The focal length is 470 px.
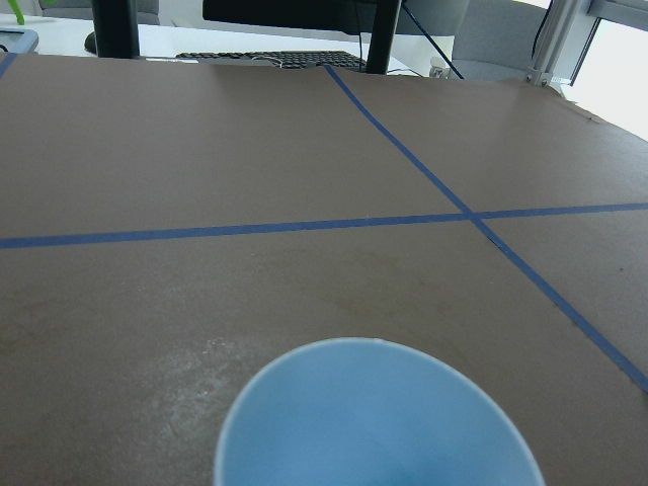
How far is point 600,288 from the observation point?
335mm

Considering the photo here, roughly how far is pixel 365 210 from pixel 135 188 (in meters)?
0.18

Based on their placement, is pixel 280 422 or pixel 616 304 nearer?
pixel 280 422

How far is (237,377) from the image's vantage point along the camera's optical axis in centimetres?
22.6

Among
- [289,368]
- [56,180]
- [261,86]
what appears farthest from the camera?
[261,86]

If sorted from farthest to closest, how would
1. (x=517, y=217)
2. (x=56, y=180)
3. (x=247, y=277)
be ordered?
(x=517, y=217)
(x=56, y=180)
(x=247, y=277)

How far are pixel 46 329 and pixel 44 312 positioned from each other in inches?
0.52

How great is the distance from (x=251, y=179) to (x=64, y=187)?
0.14 meters

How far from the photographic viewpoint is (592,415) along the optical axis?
23.9cm

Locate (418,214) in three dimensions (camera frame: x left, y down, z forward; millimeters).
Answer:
(-78, -22, 384)

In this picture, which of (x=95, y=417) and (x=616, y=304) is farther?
(x=616, y=304)

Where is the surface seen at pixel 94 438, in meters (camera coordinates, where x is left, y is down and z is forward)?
(0.094, 0.081, 0.191)

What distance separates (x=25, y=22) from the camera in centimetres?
104.2

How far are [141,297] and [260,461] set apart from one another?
0.489ft

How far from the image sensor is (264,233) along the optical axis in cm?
32.8

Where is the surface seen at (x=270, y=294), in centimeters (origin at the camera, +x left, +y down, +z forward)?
(3.2, 3.1, 27.8)

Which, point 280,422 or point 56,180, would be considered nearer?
point 280,422

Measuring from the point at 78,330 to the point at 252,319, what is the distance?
0.09m

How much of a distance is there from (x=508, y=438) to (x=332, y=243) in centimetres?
21.2

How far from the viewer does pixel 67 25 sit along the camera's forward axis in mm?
1067

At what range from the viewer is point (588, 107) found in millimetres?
742

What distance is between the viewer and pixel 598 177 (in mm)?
506

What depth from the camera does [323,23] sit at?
79.1 cm
